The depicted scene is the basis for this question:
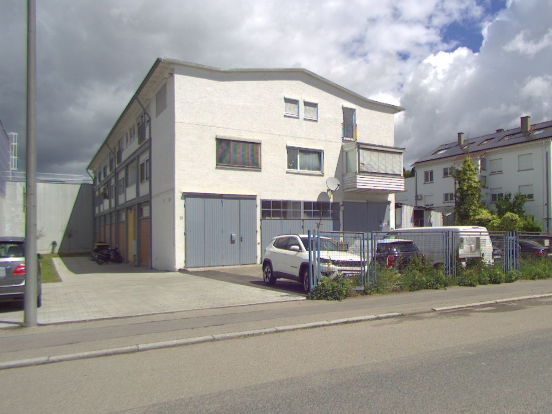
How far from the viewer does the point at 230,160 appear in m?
21.4

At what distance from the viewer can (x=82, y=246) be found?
169 feet

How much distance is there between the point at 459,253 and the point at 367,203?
13.4m

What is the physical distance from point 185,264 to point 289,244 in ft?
30.1

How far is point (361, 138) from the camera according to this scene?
25.5m

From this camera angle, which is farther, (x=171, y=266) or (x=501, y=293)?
(x=171, y=266)

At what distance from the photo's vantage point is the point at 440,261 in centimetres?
1176

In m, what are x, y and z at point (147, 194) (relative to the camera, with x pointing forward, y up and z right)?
(24.81, 0.69, -7.50)

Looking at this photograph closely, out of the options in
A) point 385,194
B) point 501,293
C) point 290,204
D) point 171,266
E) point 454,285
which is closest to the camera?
point 501,293

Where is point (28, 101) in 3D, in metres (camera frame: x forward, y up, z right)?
(7.11, 1.66, -4.03)

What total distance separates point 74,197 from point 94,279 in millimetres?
40740

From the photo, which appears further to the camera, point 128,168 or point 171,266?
point 128,168

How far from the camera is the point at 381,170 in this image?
2455 centimetres

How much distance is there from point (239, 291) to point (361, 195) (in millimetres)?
16617

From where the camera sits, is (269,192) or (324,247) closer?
(324,247)

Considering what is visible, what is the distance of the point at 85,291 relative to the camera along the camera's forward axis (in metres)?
11.0

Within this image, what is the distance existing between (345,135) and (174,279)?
14.7m

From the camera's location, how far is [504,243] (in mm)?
13115

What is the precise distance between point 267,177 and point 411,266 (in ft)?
39.9

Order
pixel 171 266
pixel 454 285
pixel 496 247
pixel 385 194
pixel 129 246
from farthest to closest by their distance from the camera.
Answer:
1. pixel 129 246
2. pixel 385 194
3. pixel 171 266
4. pixel 496 247
5. pixel 454 285

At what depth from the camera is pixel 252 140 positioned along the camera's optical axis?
22434 millimetres

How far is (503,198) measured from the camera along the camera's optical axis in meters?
37.4

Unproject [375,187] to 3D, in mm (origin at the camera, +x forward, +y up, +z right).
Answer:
(24434, 1129, 5937)
